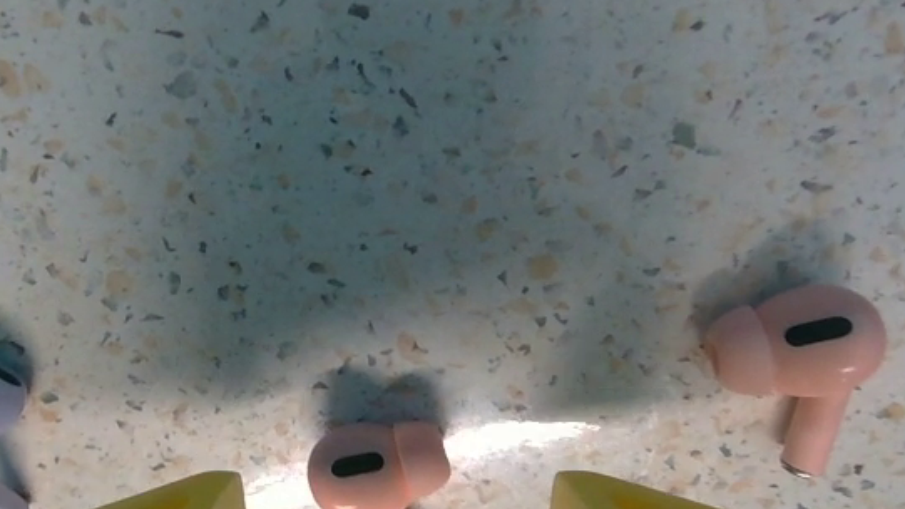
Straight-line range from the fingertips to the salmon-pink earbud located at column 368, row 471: 7 millimeters.
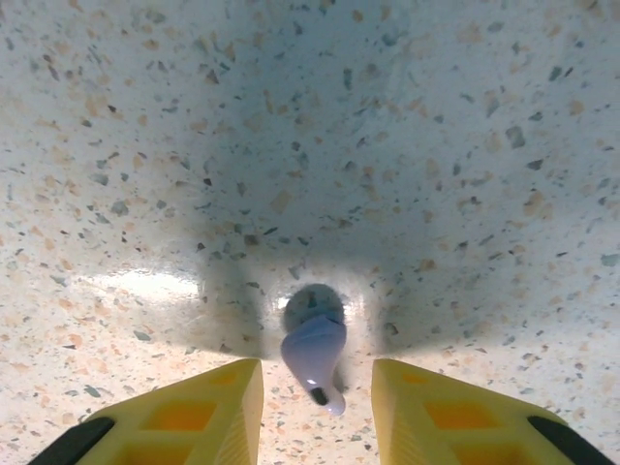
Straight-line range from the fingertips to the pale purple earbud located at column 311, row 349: 10 millimeters.
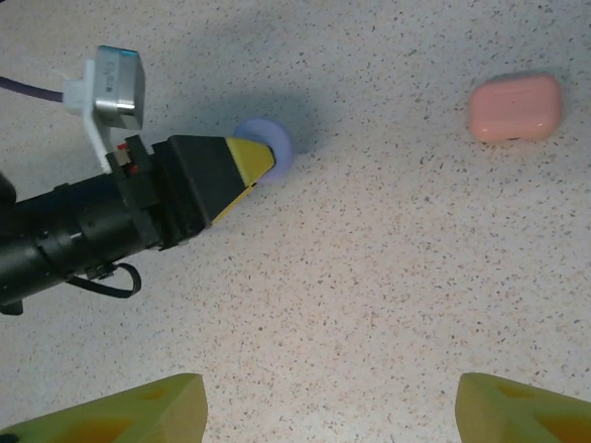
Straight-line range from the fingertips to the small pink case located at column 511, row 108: 255 millimeters.
